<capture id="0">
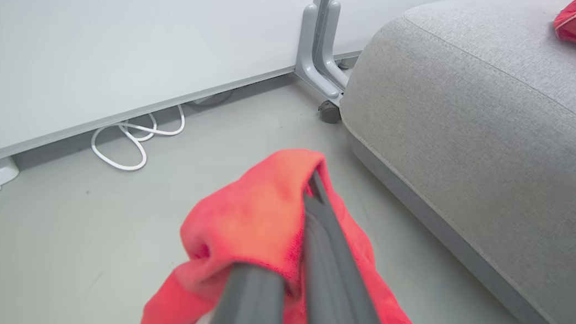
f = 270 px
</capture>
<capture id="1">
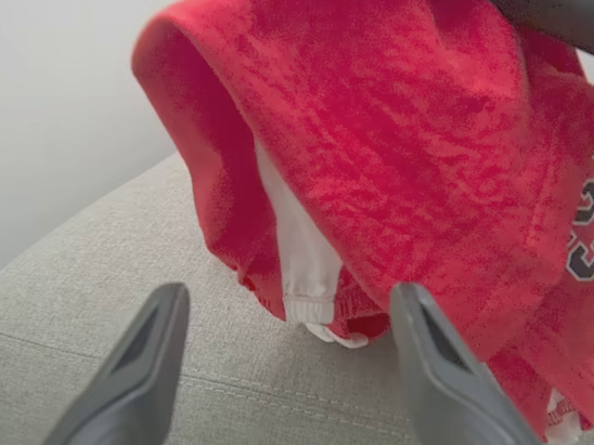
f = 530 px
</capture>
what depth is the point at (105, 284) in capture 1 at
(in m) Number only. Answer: 0.37
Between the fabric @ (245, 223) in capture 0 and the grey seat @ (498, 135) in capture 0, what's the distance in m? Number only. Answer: 0.35
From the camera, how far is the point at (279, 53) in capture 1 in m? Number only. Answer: 0.14
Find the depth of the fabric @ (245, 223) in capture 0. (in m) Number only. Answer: 0.08
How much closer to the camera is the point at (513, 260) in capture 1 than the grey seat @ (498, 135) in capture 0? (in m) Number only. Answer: 0.14
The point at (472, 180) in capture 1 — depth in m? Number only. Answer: 0.16
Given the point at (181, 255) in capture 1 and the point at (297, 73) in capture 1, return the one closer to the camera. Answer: point at (297, 73) in capture 1
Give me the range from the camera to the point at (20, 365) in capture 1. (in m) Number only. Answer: 0.34
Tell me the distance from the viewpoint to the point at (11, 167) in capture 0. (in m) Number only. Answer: 0.50
